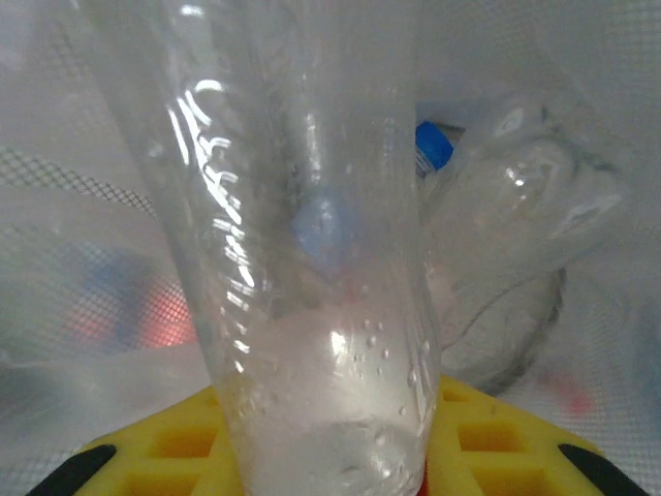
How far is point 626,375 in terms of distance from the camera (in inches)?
10.89

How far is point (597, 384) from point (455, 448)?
0.936 feet

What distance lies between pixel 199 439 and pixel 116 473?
0.052 ft

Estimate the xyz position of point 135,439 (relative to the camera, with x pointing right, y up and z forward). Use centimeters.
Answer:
(-3.2, -3.1, 6.5)

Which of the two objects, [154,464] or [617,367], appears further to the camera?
[617,367]

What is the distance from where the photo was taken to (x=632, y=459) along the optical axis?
28.0 cm

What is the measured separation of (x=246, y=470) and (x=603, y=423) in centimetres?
32.1

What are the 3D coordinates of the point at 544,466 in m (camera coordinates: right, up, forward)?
(0.030, -0.031, 0.056)

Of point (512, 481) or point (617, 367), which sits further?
point (617, 367)

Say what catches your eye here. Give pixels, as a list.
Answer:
- blue-capped bottle (516, 228)
- held bottle (310, 258)

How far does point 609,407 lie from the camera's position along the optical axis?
0.282 m

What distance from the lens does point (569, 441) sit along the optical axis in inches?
2.47

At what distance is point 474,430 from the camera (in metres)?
0.070

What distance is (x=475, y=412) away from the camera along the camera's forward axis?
0.073 meters

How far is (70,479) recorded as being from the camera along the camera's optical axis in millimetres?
55

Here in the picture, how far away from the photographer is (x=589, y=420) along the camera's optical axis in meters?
0.286
